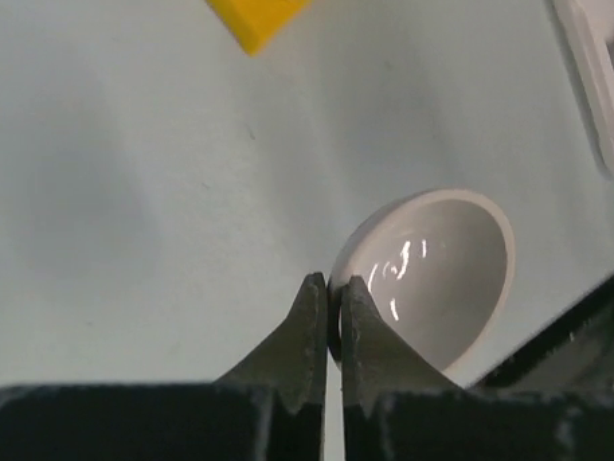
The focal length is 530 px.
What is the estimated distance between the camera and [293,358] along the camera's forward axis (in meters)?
0.086

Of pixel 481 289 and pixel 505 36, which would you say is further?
pixel 505 36

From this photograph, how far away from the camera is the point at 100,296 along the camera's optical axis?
0.268 m

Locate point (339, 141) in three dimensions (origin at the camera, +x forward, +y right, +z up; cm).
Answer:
(32.1, 2.0, 5.5)

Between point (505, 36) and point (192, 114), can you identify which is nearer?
point (192, 114)

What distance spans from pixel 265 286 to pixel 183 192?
7.3cm

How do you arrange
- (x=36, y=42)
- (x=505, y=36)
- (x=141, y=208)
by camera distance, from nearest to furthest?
(x=36, y=42)
(x=141, y=208)
(x=505, y=36)

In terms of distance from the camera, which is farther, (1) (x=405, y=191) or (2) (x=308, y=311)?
(1) (x=405, y=191)

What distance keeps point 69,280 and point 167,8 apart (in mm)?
142

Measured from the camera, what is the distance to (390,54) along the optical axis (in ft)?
1.081

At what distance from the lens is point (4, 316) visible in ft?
0.819

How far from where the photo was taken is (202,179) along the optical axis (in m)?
0.284

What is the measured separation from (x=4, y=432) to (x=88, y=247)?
0.245 metres

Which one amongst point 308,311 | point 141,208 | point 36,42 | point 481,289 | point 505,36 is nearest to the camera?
point 308,311

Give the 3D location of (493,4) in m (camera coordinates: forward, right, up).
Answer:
(0.367, 0.137, 0.166)

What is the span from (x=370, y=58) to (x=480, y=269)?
0.198 m

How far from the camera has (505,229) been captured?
16.5 cm

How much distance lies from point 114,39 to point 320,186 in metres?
0.137

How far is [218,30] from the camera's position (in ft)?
0.907

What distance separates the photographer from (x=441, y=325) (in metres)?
0.169

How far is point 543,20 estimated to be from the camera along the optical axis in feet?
1.290

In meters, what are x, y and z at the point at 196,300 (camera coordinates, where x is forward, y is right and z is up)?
(0.291, -0.059, -0.037)

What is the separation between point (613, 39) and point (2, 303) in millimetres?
487
